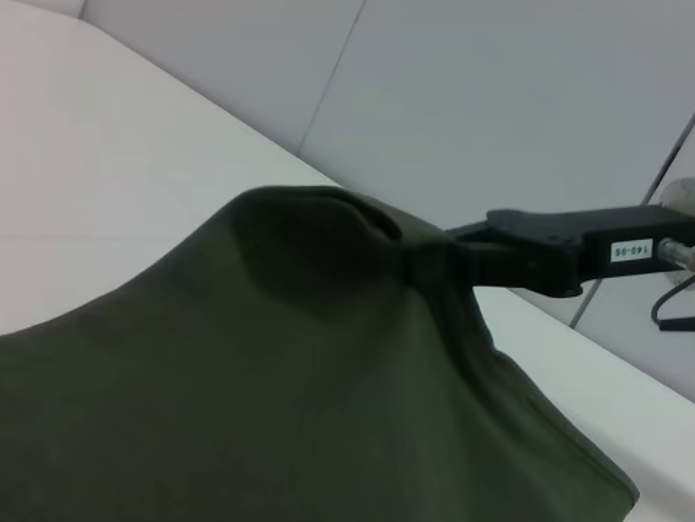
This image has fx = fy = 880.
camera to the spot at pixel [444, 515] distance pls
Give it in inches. About 16.0 inches from the camera.
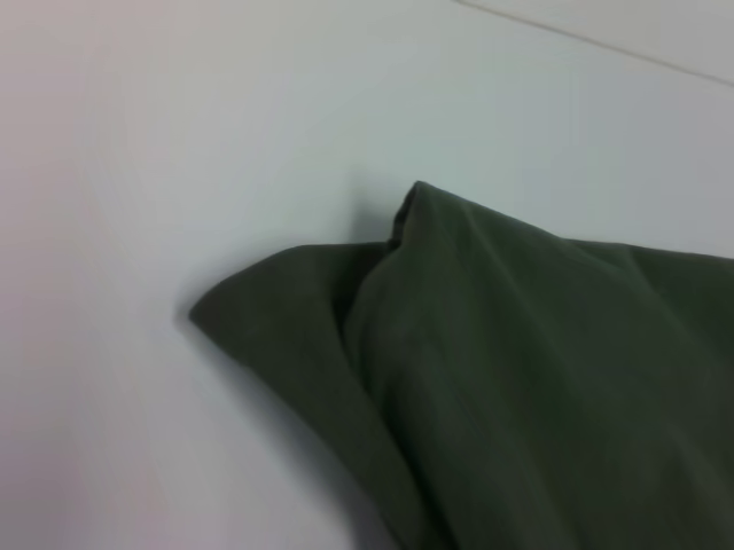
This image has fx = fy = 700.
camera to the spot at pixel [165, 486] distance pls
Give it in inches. About 7.3 inches from the camera.
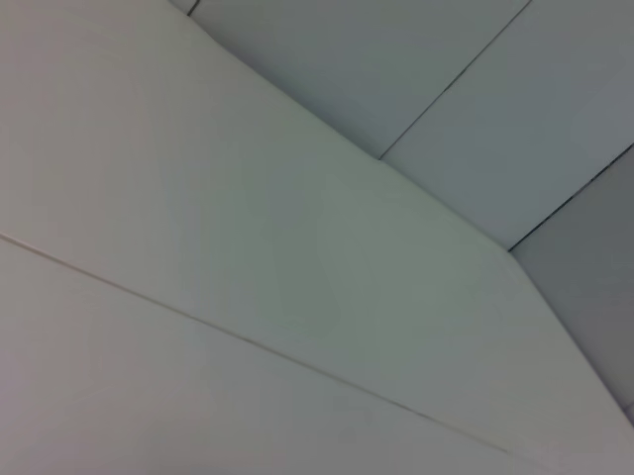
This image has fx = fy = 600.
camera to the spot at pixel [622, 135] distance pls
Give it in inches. About 41.5 inches from the camera.
